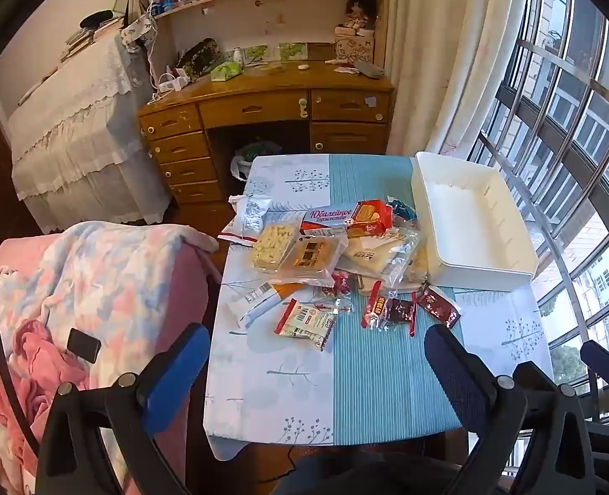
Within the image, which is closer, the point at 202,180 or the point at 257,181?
the point at 257,181

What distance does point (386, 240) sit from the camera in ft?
1.413

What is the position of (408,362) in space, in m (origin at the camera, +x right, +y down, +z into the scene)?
(0.164, 0.184, 0.361)

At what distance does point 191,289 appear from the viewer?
2.375 ft

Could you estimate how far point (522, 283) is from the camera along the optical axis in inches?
14.50

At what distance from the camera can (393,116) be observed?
93.2 centimetres

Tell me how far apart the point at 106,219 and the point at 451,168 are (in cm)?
186.3

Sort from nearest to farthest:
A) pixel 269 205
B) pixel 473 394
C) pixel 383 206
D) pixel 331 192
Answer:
pixel 473 394 → pixel 383 206 → pixel 269 205 → pixel 331 192

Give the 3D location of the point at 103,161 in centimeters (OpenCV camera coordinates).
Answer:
(-107.1, -46.3, 101.4)

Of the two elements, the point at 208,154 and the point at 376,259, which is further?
the point at 208,154

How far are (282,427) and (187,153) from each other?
4.130 feet

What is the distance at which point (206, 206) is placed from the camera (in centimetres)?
149.4

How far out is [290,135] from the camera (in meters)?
1.488

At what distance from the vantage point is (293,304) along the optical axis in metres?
0.424

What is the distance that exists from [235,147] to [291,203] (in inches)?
41.93

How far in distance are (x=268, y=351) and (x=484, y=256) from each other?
477 millimetres

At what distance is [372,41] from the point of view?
3.263 feet
